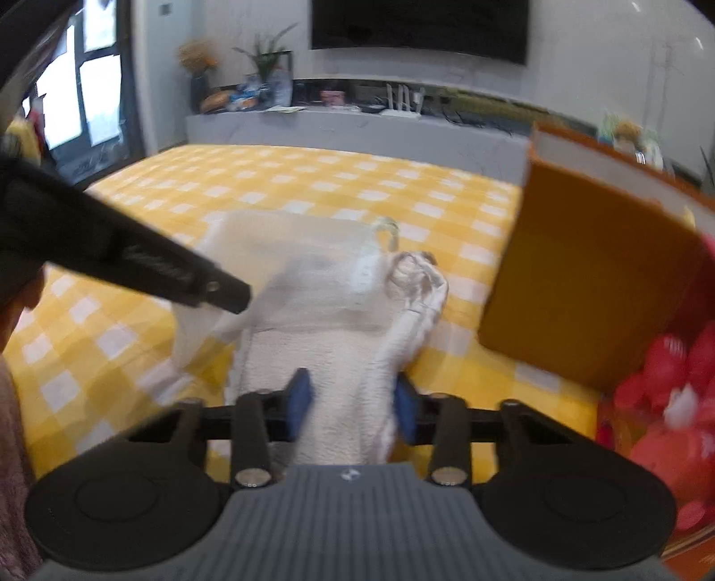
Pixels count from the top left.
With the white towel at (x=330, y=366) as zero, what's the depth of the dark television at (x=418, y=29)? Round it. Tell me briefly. Something like 1.1 m.
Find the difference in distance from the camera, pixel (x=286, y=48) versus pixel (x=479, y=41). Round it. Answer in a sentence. Pixel (x=286, y=48) is 0.5 m farther back.
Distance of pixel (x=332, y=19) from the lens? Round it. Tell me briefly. Looks like 1.3 m.
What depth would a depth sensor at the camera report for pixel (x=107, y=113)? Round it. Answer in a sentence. The camera is 1.8 m from pixel (x=107, y=113).
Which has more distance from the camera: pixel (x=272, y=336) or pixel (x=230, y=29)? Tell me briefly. Probably pixel (x=230, y=29).
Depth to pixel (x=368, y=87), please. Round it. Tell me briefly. About 1.6 m.
